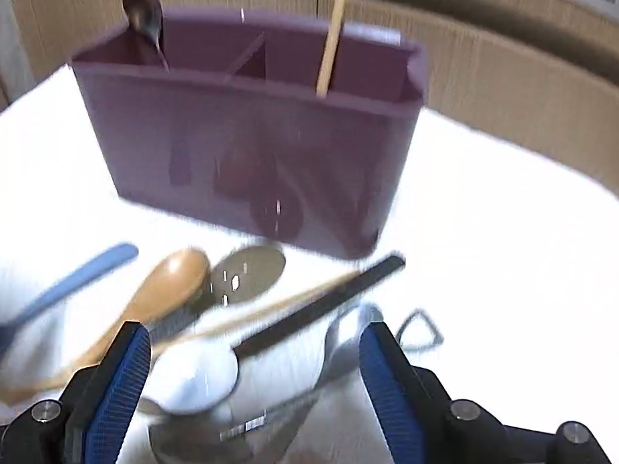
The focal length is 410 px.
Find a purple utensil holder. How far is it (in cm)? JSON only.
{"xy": [256, 142], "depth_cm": 19.3}
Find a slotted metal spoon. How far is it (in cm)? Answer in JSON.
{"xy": [250, 272], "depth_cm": 23.0}
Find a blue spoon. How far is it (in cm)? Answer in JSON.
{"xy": [74, 280], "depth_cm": 23.1}
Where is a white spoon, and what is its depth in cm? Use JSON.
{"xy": [199, 376], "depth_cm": 19.1}
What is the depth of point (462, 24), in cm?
25.9
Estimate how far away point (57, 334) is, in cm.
20.7
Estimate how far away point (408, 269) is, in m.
0.23
